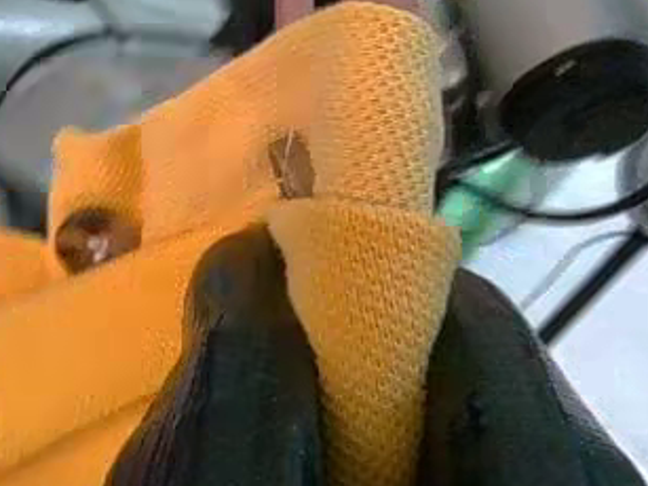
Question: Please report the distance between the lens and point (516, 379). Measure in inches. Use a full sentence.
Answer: The range from the camera to point (516, 379) is 3 inches.

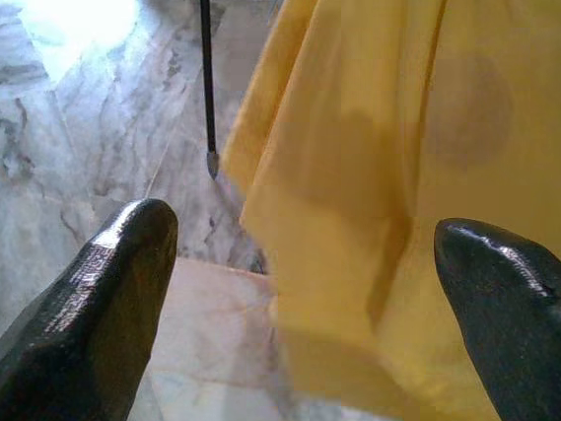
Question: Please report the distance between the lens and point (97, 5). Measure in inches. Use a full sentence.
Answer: The range from the camera to point (97, 5) is 42 inches.

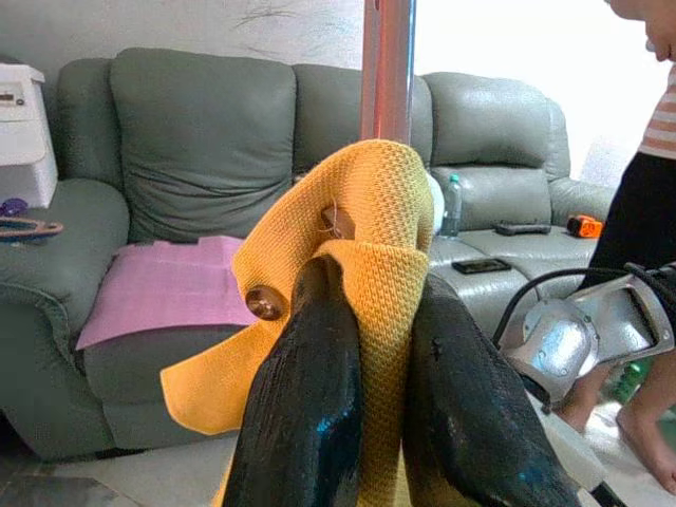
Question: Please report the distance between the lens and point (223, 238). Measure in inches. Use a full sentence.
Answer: The range from the camera to point (223, 238) is 46 inches.

